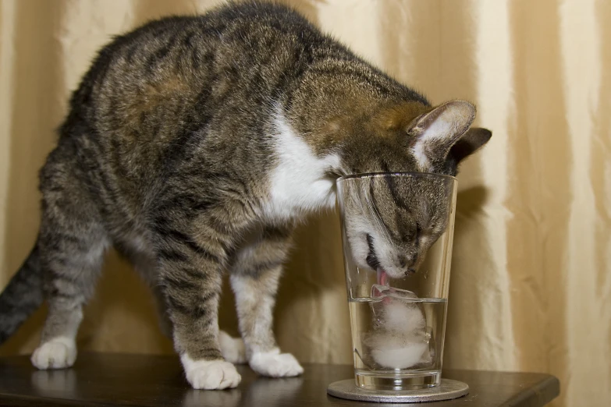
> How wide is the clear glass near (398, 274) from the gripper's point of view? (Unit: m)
Somewhere near 0.073 m.
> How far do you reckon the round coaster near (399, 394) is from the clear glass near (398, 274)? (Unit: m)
Just about 0.084 m.
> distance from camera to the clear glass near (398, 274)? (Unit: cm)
The camera is 69.8 cm from the clear glass near (398, 274).
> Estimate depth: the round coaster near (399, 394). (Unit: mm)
About 678 mm from the camera.
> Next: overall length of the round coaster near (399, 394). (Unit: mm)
Best guess, 99 mm.
